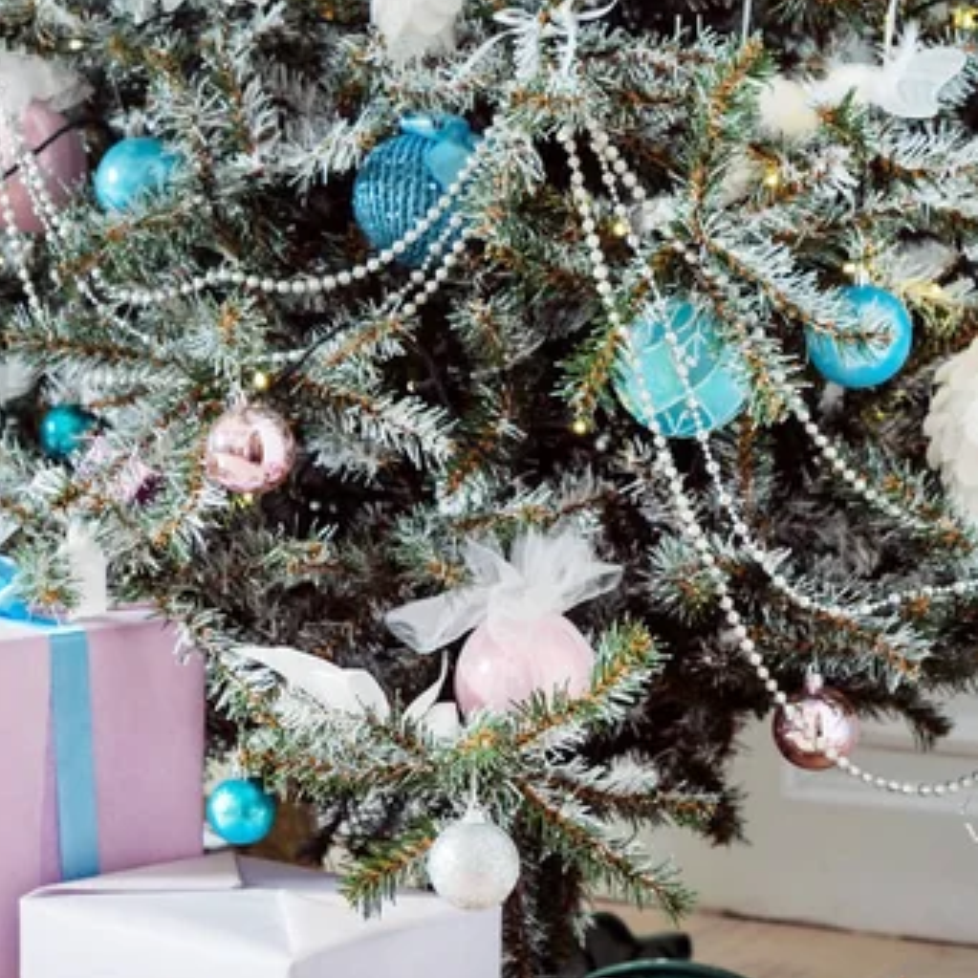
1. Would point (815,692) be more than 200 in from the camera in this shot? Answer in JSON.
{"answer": false}
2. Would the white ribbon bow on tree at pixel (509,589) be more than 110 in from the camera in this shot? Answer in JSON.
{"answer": false}
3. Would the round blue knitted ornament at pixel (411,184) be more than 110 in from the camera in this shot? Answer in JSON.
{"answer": false}
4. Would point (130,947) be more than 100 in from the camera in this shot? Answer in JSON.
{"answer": false}
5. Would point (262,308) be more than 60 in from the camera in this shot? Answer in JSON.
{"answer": true}
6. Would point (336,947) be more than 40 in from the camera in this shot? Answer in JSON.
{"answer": true}
